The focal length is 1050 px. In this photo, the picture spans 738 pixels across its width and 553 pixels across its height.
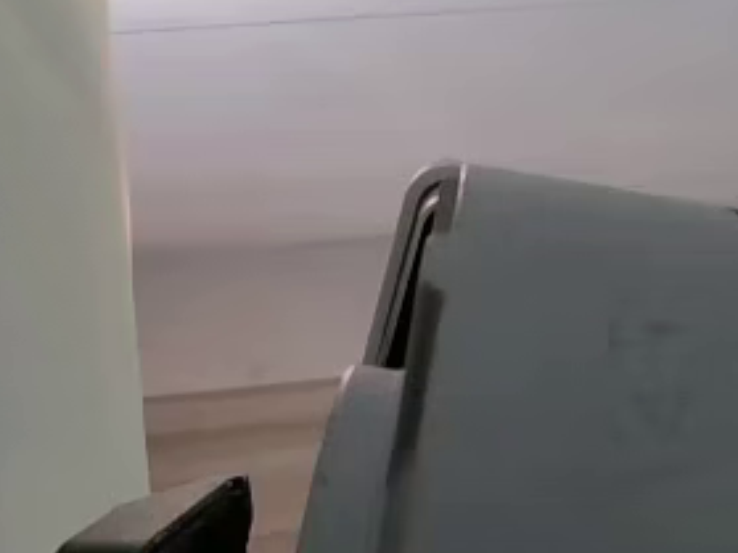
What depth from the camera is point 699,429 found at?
0.074 meters

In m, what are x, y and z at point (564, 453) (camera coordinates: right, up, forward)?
(0.014, -0.013, 0.072)

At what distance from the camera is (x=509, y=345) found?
78mm

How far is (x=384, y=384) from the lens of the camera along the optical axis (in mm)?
81

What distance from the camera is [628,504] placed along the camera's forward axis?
7.0cm

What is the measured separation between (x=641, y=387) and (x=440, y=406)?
16 mm

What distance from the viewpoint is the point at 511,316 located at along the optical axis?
80mm

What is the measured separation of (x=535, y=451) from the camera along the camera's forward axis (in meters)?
0.072

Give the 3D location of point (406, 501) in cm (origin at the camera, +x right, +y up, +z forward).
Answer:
(0.3, -1.5, 7.0)

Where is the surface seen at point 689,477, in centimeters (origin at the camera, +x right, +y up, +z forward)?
(2.3, -1.4, 7.2)

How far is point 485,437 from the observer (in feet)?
0.238

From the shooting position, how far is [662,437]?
0.073 m

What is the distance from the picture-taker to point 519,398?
7.5cm
